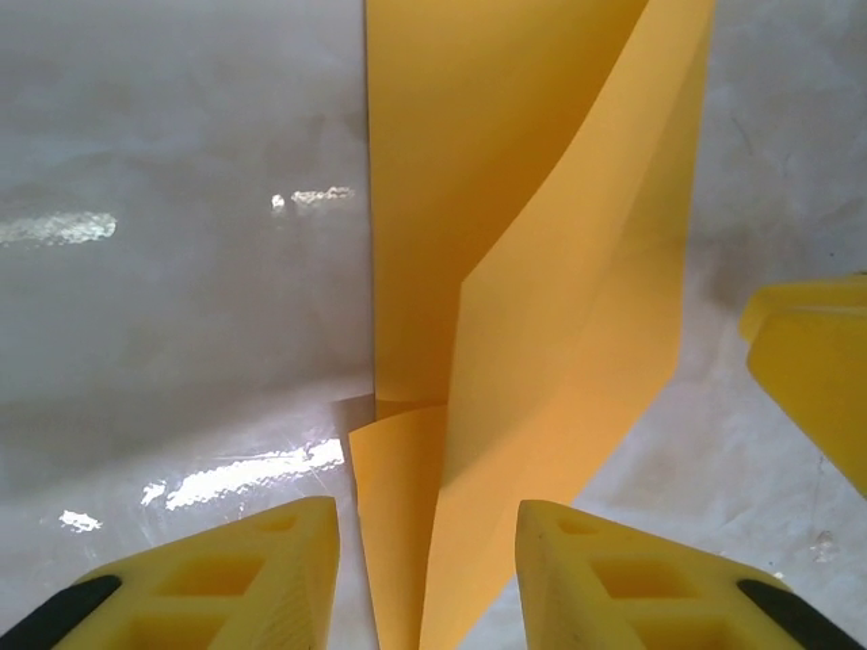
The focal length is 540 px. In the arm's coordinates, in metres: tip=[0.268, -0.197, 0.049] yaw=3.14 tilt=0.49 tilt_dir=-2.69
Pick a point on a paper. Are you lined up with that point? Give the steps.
Paper: pixel (534, 125)
Spot straight below the gripper: (362, 441)
Gap right in the image: about 0.043 m
Gap up in the image: about 0.072 m
Image right, in the arm's axes = (cos(yaw), sin(yaw)) = (cos(3.14), sin(3.14)) = (-1.000, 0.002)
Image up, in the arm's axes = (-sin(yaw), cos(yaw)) = (-0.002, -1.000)
Move = gap right * image right + gap up * image up = 0.043 * (-1.000, 0.002) + 0.072 * (-0.002, -1.000) = (-0.043, -0.072) m
Target = tip + move = (0.268, -0.197) + (-0.043, -0.072) = (0.225, -0.269) m
Distance to move = sqrt((-0.043)^2 + (-0.072)^2) = 0.084 m
Lined up (within 0.02 m)? 0.084 >= 0.02, so no
